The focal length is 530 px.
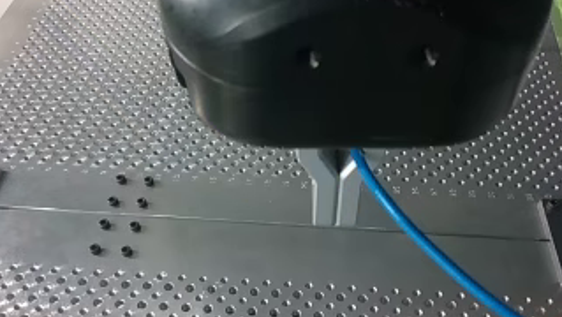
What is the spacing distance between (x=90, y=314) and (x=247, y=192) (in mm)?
194

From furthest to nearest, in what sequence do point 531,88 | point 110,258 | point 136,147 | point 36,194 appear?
point 531,88 > point 136,147 > point 36,194 > point 110,258

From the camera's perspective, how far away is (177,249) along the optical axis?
52.1 cm

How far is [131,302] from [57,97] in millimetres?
315

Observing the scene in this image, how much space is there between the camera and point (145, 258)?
515 mm

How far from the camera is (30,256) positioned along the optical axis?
516 mm

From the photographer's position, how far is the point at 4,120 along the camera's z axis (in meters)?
0.648

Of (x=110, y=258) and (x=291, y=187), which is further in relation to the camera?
(x=291, y=187)

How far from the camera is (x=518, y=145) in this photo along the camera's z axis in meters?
0.618

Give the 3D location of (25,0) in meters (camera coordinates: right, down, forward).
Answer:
(-0.379, -0.233, 0.826)

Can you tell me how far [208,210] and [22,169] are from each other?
21.5 centimetres

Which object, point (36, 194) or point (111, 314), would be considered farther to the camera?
point (36, 194)

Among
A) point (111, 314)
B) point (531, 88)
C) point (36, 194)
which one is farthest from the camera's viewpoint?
point (531, 88)

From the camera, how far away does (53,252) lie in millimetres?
519

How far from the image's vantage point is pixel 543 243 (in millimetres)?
523

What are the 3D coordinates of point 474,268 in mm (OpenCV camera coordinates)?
(186, 105, 505)

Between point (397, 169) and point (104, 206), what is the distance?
1.035 ft

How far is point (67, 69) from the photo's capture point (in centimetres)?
71.5

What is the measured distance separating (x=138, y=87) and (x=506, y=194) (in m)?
0.457

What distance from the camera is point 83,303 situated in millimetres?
481

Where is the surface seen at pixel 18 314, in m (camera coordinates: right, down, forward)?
(-0.233, 0.139, 0.475)

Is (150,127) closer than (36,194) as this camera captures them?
No

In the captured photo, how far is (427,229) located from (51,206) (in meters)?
0.385
